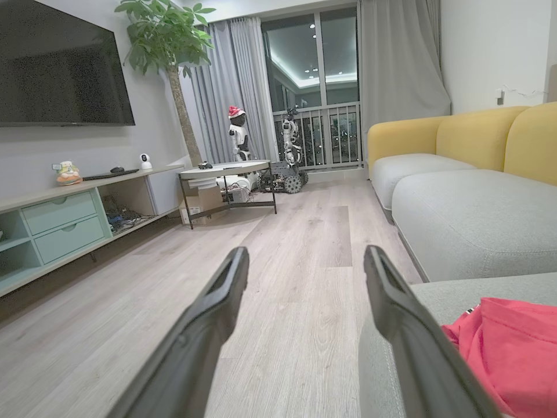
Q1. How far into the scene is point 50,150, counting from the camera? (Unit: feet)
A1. 6 ft

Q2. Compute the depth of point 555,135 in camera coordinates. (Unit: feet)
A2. 4 ft

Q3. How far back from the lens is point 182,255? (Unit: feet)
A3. 6 ft

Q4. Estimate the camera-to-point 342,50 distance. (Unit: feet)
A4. 12 ft

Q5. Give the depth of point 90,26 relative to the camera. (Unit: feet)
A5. 7 ft

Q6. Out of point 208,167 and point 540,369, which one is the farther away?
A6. Point 208,167

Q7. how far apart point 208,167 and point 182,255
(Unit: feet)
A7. 3 ft

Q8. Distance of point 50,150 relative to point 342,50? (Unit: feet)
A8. 11 ft

